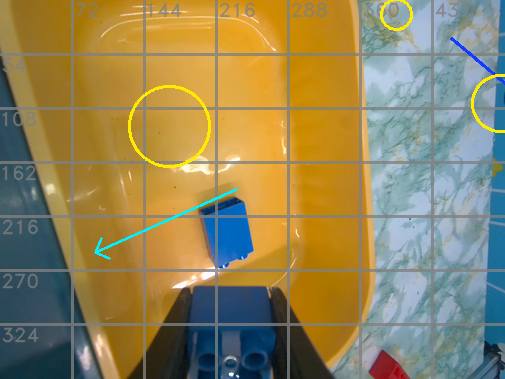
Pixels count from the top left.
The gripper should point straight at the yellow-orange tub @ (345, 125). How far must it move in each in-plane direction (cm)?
right 7.6cm, up 4.8cm
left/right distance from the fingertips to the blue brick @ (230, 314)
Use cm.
right 0.1cm
